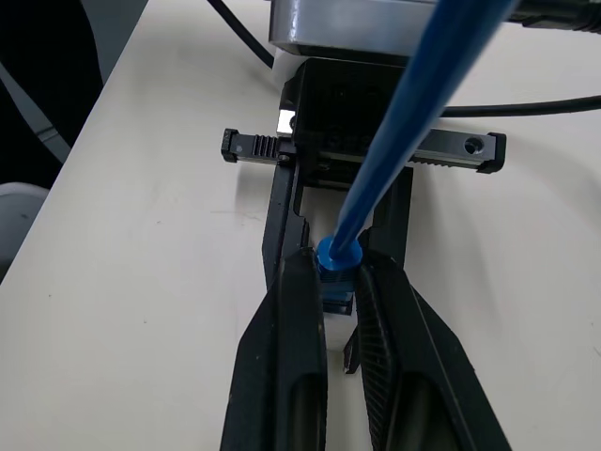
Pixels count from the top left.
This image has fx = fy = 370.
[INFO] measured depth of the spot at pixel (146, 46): 218 millimetres.
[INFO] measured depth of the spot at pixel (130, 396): 135 millimetres.
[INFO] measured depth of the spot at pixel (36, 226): 165 millimetres.
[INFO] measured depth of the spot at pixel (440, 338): 66 millimetres.
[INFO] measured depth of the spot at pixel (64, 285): 153 millimetres.
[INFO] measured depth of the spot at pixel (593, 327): 149 millimetres.
